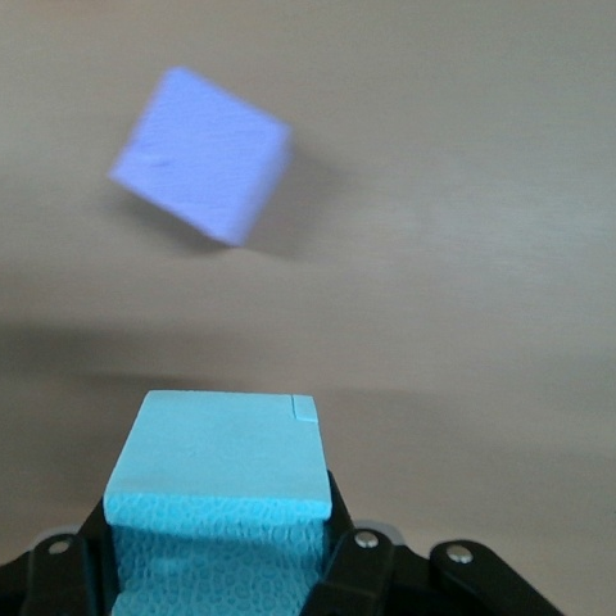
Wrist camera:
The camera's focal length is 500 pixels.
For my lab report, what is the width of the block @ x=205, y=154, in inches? That'd be about 2 in.
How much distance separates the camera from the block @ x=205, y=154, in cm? The camera is 22 cm from the block @ x=205, y=154.
